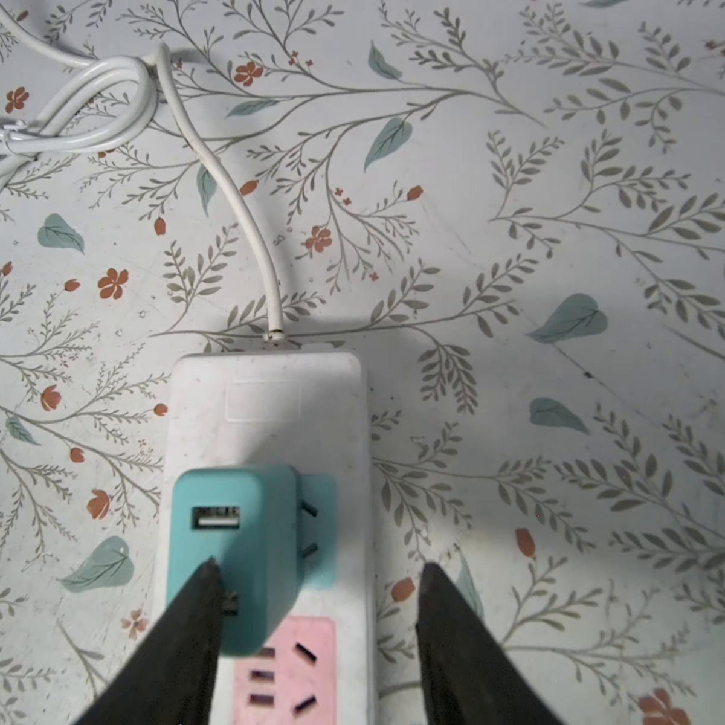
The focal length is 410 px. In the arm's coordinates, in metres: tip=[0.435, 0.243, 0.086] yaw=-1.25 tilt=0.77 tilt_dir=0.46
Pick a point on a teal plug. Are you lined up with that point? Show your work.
Teal plug: pixel (232, 551)
Where the gripper would land if lowered straight down: (334, 553)
Offset right in the picture ≈ -0.020 m
Offset up in the picture ≈ 0.007 m
Picture right, in the arm's axes = (cos(yaw), sin(yaw)) = (cos(-1.25), sin(-1.25)) = (0.315, -0.949)
Picture up, in the arm's axes = (-sin(yaw), cos(yaw)) = (0.949, 0.315)
Move = offset right * picture right + offset up * picture up = -0.020 * (0.315, -0.949) + 0.007 * (0.949, 0.315) = (0.000, 0.021) m
Target = tip + move = (0.435, 0.243) + (0.000, 0.021) = (0.435, 0.264) m
Length of the move = sqrt(0.000^2 + 0.021^2) = 0.021 m
Lined up (within 0.02 m)? 0.021 >= 0.02, so no
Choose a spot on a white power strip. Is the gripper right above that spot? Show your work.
White power strip: pixel (264, 408)
Where the gripper would land if lowered straight down: (334, 553)
Offset right in the picture ≈ -0.025 m
Offset up in the picture ≈ 0.047 m
Picture right, in the arm's axes = (cos(yaw), sin(yaw)) = (cos(-1.25), sin(-1.25)) = (0.315, -0.949)
Picture up, in the arm's axes = (-sin(yaw), cos(yaw)) = (0.949, 0.315)
Move = offset right * picture right + offset up * picture up = -0.025 * (0.315, -0.949) + 0.047 * (0.949, 0.315) = (0.037, 0.039) m
Target = tip + move = (0.435, 0.243) + (0.037, 0.039) = (0.472, 0.282) m
Length of the move = sqrt(0.037^2 + 0.039^2) = 0.054 m
Lined up (within 0.02 m)? 0.054 >= 0.02, so no
